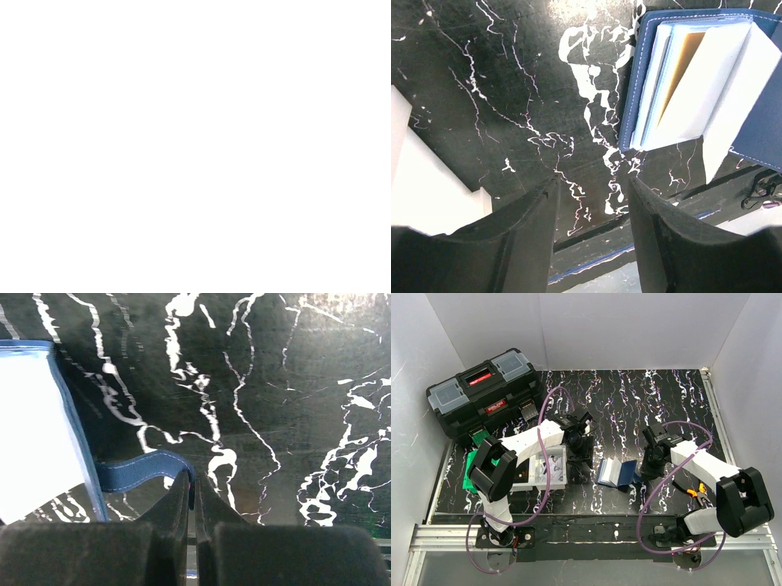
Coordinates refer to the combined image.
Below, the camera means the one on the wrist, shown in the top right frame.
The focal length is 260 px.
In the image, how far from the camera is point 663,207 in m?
0.095

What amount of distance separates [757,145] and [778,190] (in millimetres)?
246

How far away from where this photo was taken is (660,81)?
0.166 meters

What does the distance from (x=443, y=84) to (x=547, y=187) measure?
0.268ft

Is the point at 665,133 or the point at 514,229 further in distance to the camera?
the point at 665,133

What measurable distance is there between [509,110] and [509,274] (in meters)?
0.118

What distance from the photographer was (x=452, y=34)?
0.129 metres

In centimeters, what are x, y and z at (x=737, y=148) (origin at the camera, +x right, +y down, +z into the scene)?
(12.6, 0.2, 21.5)

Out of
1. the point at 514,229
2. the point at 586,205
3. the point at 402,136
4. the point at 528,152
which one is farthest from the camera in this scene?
the point at 586,205

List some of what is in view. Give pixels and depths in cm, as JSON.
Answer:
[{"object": "orange credit card", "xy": [684, 55], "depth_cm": 15.6}]

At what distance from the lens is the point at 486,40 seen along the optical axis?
5.33 inches

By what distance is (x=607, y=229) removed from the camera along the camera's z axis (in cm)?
31.4

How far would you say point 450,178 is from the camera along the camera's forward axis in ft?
0.593

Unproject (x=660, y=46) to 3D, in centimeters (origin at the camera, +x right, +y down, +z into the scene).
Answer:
(4.4, -5.9, 15.3)

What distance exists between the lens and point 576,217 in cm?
27.3

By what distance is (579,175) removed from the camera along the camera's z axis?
229 millimetres

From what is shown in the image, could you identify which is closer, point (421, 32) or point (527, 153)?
point (421, 32)

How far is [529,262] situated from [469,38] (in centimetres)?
11.0
